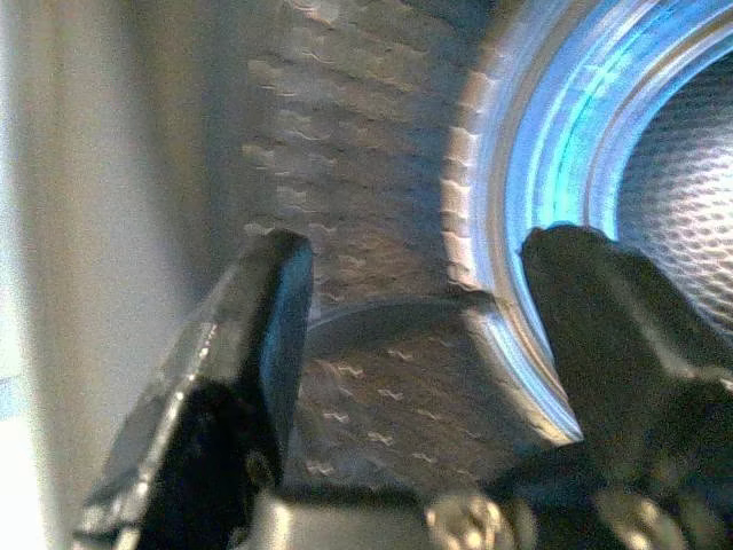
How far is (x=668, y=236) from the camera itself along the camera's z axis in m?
0.50

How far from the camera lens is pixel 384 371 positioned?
408 millimetres

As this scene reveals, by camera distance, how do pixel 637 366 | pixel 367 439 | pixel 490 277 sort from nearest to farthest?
pixel 637 366 < pixel 367 439 < pixel 490 277

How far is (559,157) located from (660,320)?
502mm

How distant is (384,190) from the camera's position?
1.492 ft

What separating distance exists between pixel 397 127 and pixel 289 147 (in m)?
0.14

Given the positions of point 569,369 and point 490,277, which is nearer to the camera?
point 569,369

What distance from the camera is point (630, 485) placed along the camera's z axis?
67mm

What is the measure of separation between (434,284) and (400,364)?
0.10m

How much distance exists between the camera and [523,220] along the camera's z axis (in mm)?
519

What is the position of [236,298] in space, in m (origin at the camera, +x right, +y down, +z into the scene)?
(-0.019, 0.004, 0.068)

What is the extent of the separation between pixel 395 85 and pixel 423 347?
0.25 m

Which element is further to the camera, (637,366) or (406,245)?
(406,245)

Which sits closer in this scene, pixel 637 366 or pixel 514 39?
pixel 637 366

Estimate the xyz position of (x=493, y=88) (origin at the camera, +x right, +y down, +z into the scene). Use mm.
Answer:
(132, -189, 485)

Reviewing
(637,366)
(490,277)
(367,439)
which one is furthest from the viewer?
(490,277)

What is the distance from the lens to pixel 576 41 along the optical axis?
0.46m

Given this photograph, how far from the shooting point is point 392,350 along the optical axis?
43.5 cm

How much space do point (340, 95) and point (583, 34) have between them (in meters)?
0.27

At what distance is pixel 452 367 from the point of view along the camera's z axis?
453 millimetres

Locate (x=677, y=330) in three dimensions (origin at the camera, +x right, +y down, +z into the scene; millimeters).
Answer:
(40, 8, 60)

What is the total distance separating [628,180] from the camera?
0.52m
